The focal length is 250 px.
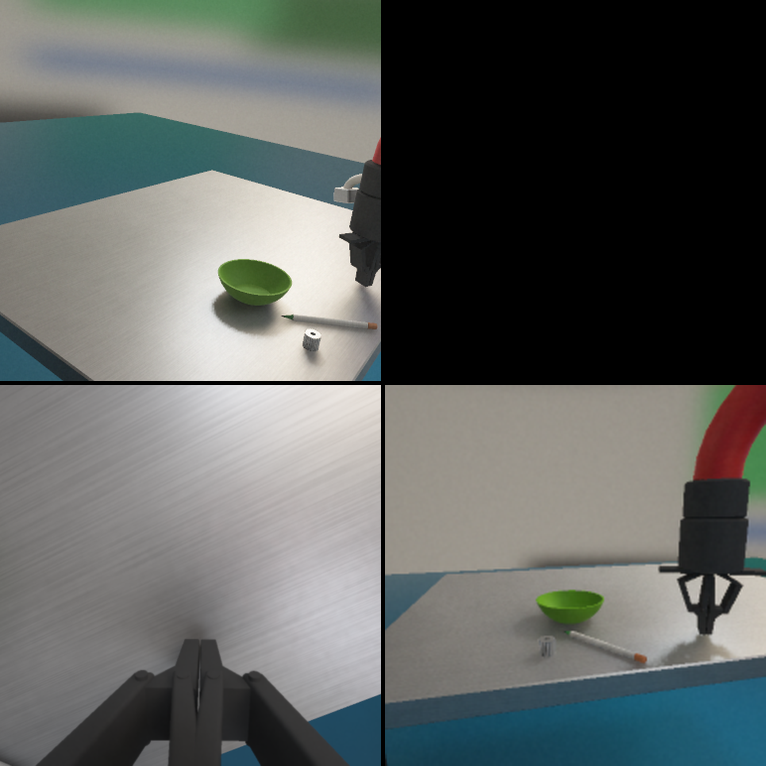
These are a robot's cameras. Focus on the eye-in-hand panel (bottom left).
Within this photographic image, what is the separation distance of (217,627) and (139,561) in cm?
5.2

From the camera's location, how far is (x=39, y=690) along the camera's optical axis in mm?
141

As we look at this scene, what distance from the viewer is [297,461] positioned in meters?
0.11

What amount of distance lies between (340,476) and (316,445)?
0.058 ft

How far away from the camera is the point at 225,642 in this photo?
12.8 cm

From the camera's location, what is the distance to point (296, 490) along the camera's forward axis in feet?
0.36

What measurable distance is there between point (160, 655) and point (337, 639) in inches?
3.69

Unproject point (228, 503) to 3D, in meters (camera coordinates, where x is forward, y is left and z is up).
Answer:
(0.113, -0.018, 0.033)

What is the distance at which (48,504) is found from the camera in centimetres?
11.8

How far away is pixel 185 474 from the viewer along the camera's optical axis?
4.38 inches

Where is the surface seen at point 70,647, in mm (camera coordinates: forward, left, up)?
(134, 63, -38)

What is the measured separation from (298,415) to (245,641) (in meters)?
0.11

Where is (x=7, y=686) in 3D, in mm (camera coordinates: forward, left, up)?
(142, 100, -61)

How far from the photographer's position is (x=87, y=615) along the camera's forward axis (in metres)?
0.13

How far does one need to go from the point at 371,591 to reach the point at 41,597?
16.6 cm

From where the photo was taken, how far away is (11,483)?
117mm

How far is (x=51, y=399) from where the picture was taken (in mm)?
108
